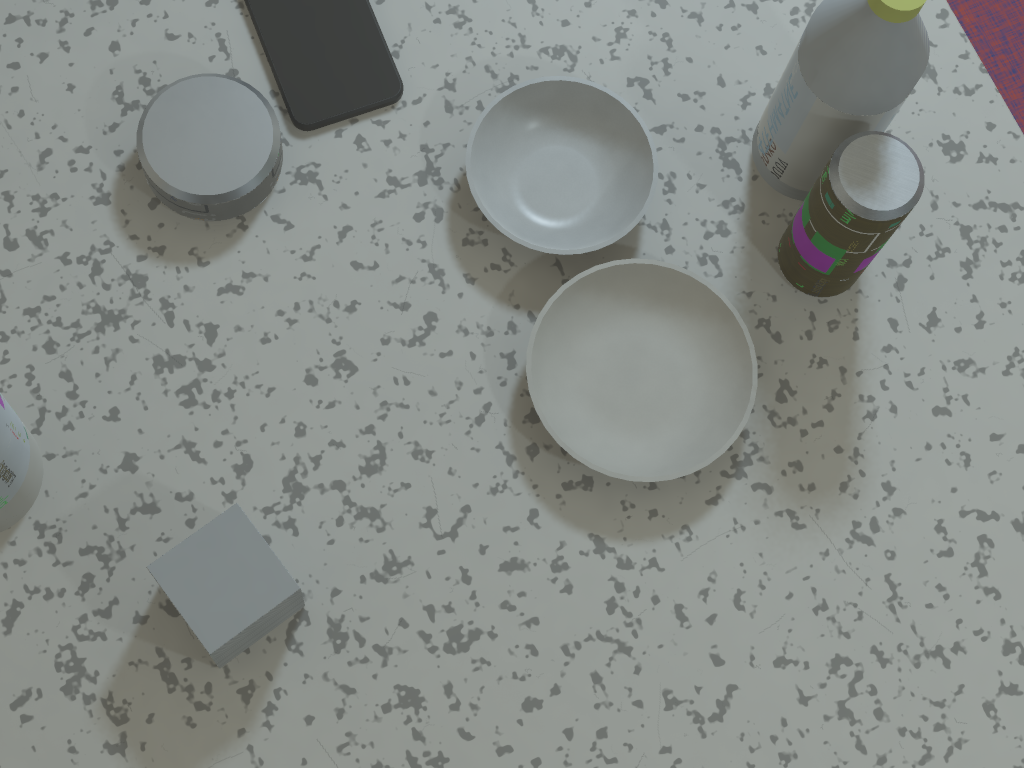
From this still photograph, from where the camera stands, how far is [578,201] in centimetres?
105.0

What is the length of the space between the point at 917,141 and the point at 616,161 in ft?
0.644

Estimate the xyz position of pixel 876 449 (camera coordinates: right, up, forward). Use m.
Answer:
(0.219, -0.039, 1.023)

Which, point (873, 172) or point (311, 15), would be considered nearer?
point (873, 172)

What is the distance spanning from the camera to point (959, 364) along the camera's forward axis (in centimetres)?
104.3

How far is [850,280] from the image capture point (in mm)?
1022

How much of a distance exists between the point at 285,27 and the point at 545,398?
0.290 m

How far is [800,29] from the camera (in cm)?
110.0

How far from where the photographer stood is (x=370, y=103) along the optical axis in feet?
3.456

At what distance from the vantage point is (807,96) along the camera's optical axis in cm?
95.8

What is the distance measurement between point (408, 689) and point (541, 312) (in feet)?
0.758

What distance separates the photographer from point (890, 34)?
0.899 metres

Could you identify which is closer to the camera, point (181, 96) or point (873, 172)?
point (873, 172)

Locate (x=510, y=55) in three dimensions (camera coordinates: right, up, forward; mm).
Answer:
(-1, 208, 1079)

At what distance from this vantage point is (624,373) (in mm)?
1020

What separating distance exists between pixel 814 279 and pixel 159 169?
1.293 ft
